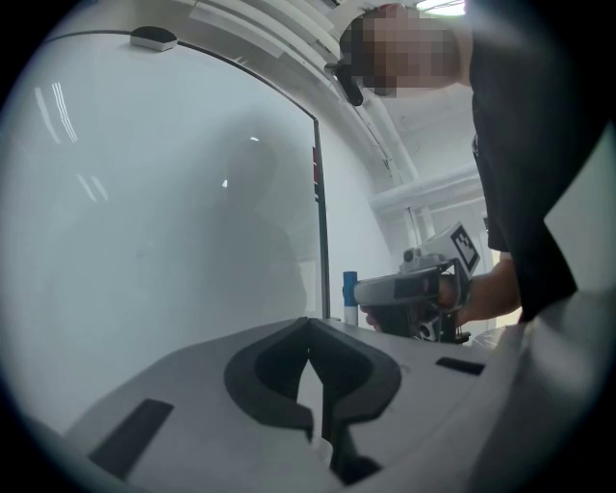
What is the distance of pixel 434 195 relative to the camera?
1026 mm

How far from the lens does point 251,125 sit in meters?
0.206

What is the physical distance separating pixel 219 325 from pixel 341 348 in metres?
0.138

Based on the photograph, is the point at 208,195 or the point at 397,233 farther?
the point at 397,233

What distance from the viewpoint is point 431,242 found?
16.5 centimetres

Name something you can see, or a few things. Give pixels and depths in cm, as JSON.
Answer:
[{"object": "whiteboard", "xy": [174, 212], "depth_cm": 12.1}, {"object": "marker", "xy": [350, 287], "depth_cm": 15.0}]

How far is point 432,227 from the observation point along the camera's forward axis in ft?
3.897

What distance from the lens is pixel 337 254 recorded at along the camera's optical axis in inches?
30.29

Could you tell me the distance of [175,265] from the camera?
11.7 centimetres

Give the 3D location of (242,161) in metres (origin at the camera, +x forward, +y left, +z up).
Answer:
(0.187, 0.097, 0.127)

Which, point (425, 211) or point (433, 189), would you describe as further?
point (425, 211)

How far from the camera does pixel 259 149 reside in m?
0.211

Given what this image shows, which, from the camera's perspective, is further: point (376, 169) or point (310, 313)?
point (376, 169)

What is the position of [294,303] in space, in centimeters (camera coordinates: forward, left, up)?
(21.1, 2.1, -8.6)

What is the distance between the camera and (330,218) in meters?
0.785

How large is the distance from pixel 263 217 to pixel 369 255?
104.6 centimetres

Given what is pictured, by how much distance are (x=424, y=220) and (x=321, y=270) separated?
155.3cm

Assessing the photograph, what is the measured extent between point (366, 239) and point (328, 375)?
111.5cm
